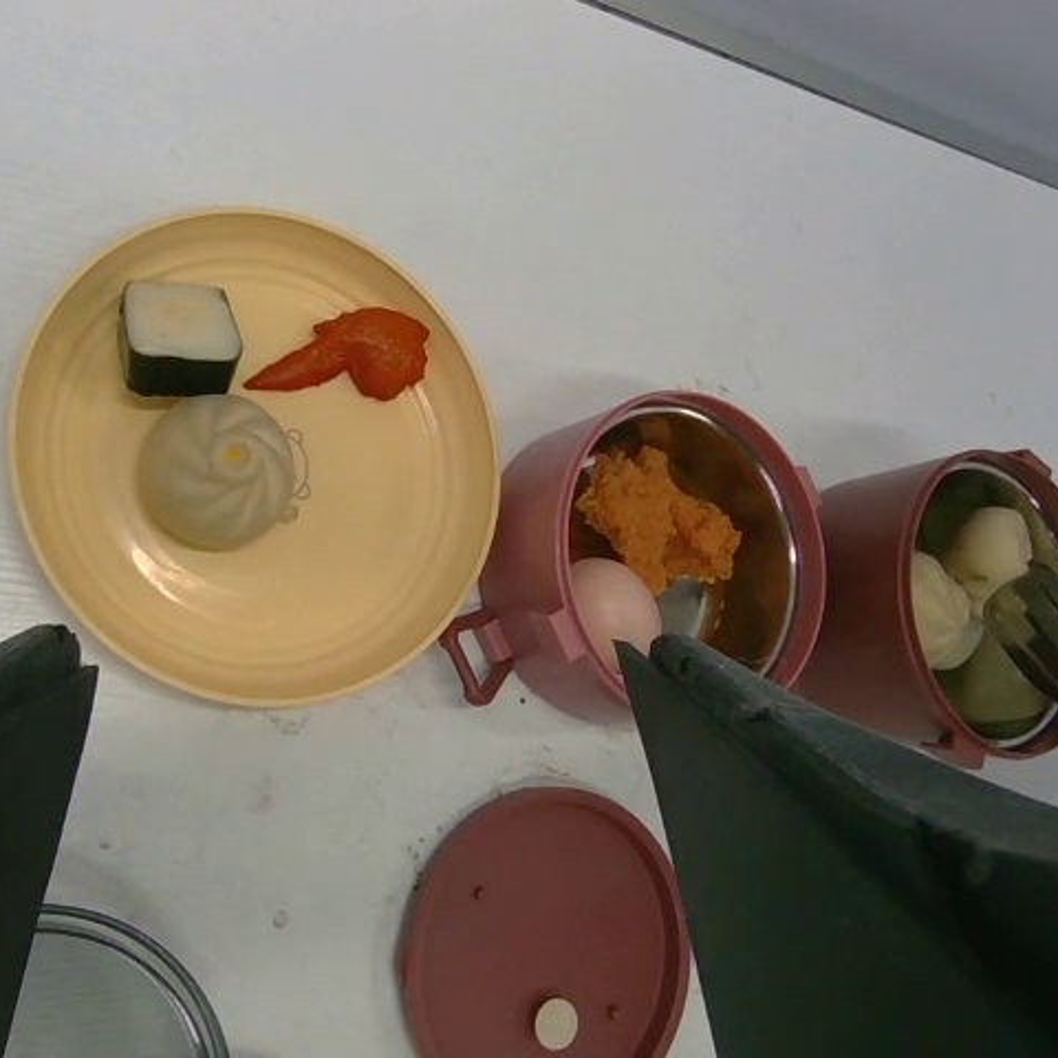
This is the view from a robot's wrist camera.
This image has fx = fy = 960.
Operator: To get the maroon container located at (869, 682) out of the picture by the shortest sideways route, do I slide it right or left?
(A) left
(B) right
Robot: (B)
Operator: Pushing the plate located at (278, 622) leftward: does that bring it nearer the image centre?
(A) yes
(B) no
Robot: (B)
